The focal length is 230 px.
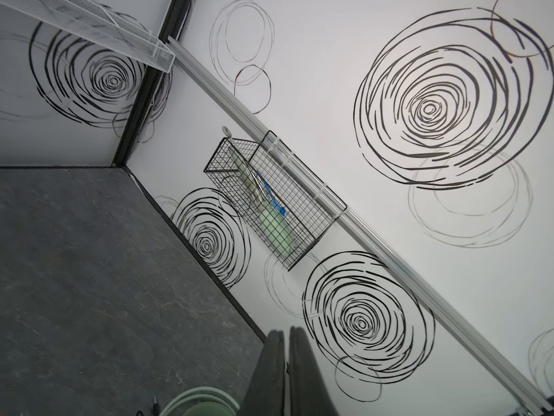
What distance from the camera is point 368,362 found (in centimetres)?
58.9

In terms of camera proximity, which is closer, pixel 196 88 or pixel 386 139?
pixel 386 139

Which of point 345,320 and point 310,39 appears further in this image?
point 345,320

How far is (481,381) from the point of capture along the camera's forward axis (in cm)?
48.1

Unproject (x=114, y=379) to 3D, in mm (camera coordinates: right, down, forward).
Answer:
(-288, 286, 425)

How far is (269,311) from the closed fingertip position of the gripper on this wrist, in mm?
649

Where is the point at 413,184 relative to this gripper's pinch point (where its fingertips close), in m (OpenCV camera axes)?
(0.290, -0.098, 0.391)

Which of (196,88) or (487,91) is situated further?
(196,88)

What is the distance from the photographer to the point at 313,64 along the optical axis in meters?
0.541

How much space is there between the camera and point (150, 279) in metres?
0.594

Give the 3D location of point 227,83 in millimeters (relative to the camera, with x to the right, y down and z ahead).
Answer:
(-138, -329, 658)

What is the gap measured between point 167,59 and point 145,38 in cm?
6.4

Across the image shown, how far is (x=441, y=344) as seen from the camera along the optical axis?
50.7 cm

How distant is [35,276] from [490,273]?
89.0 centimetres

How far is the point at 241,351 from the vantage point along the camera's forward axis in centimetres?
60.5

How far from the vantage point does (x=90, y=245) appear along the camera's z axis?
566 mm

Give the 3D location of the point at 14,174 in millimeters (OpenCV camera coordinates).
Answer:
(-626, -76, 577)

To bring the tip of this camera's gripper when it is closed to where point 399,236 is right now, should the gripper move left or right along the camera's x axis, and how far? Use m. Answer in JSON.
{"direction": "right", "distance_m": 0.275}

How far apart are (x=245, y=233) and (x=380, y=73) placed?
51.7 centimetres

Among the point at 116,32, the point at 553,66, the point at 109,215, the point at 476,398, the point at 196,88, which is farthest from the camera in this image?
the point at 196,88

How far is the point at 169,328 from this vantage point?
0.539m

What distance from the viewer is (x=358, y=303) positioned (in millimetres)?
582

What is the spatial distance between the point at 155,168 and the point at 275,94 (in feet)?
1.641

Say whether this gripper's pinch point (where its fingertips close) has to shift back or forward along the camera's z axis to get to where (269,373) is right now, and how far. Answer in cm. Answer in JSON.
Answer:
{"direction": "back", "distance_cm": 2.6}

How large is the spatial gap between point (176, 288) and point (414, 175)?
0.629 meters

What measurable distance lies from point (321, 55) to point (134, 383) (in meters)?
0.733

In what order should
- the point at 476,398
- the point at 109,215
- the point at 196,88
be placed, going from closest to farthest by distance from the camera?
the point at 476,398 < the point at 109,215 < the point at 196,88
